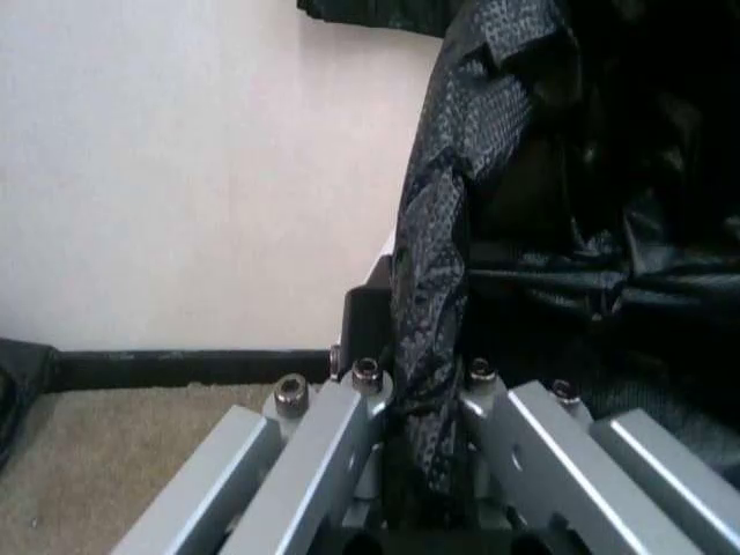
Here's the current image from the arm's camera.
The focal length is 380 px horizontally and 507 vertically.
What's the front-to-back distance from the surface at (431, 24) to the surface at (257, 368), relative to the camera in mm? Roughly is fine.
Seen from the camera, the surface at (257, 368) lies further off than the surface at (431, 24) by about 204 mm.
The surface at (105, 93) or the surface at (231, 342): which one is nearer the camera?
Comparing the surface at (105, 93) with the surface at (231, 342), the nearer to the camera is the surface at (105, 93).
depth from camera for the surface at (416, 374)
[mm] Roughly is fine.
From the viewpoint of this photo, the surface at (416, 374) is 92 mm away.
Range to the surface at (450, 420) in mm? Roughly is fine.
Along the camera's viewing axis, the surface at (450, 420) is 91 mm out.
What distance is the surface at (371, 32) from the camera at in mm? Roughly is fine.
The estimated depth of the surface at (371, 32) from the camera is 377 mm.
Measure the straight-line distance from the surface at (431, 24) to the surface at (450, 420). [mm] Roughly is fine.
The direct distance between the surface at (431, 24) and the surface at (450, 420) works out to 347 mm.
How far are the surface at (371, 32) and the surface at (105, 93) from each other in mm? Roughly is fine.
The 3D distance between the surface at (371, 32) and the surface at (105, 93) comes to 267 mm.
